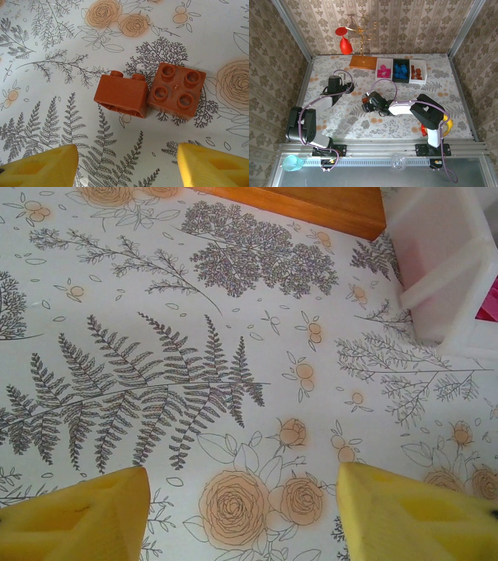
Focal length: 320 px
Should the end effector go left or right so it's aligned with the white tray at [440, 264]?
right
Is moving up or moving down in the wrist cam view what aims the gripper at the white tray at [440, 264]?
up
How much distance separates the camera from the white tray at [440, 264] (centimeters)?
24.0 cm
